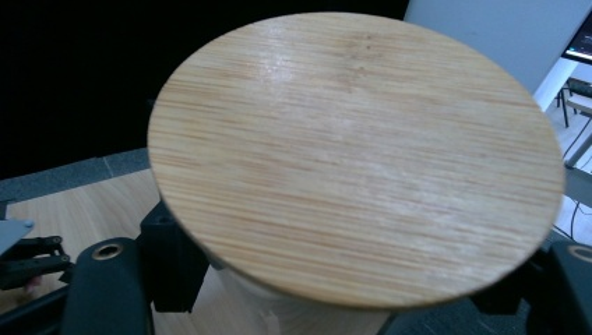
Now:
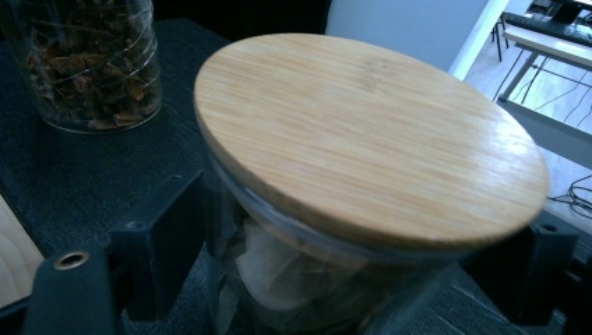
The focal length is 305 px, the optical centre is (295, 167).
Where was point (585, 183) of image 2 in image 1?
out of view
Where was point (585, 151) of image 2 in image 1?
out of view
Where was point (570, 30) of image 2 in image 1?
out of view
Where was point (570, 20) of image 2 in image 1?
out of view
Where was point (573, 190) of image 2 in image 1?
out of view
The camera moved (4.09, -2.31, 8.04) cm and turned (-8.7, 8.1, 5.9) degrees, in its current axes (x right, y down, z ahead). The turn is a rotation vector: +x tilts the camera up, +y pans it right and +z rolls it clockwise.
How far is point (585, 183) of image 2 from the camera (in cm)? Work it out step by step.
Match in image 1: out of view, so can't triangulate
Estimated depth ≈ 173.6 cm
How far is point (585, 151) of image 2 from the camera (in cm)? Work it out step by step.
Match in image 1: out of view, so can't triangulate
Estimated depth ≈ 139.4 cm
